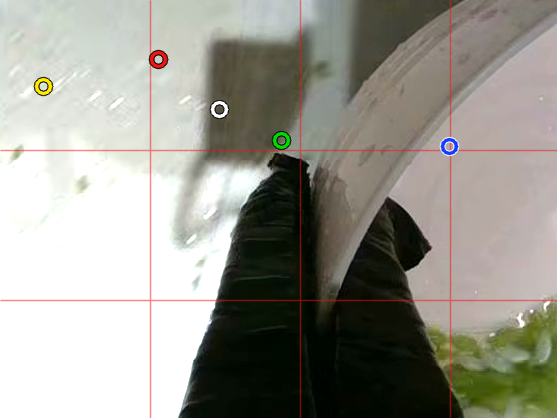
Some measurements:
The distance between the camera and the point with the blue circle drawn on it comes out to 152 millimeters.
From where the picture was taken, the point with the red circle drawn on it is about 347 millimeters away.
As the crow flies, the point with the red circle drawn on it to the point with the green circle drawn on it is 75 millimeters.
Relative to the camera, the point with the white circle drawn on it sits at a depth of 353 millimeters.
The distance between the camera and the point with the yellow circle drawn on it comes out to 341 millimeters.
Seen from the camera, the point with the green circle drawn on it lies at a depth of 358 millimeters.
